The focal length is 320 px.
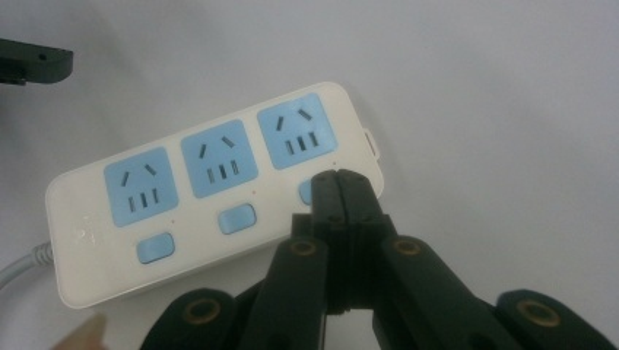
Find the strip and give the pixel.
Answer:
(197, 197)

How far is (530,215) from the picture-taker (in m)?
0.175

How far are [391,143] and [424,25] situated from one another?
0.084m

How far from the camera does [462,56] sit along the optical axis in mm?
199

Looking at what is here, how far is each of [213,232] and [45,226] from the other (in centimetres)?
11.6

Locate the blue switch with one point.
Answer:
(305, 194)

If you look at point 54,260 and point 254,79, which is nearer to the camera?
point 54,260

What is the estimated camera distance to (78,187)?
16.1 cm

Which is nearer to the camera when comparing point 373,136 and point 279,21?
point 373,136

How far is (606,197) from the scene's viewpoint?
6.92 inches

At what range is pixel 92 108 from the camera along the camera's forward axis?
20.3 centimetres

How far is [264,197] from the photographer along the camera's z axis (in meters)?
0.154

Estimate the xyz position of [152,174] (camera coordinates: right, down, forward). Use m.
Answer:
(-0.079, 0.000, 0.160)

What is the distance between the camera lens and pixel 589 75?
192mm

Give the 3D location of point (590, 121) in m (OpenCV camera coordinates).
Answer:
(0.166, -0.031, 0.186)

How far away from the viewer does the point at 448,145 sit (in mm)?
186

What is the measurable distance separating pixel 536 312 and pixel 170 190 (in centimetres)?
15.0

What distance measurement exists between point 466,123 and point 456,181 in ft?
0.121

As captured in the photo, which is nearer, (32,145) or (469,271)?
(469,271)
